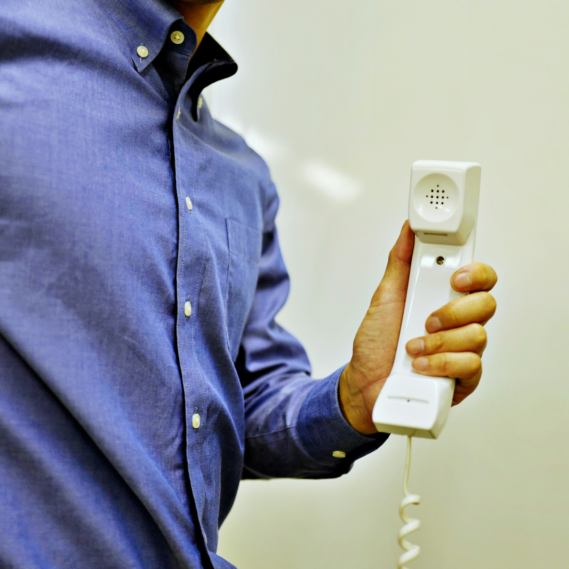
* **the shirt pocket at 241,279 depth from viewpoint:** 64.3 cm
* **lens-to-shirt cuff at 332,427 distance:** 62.0 cm
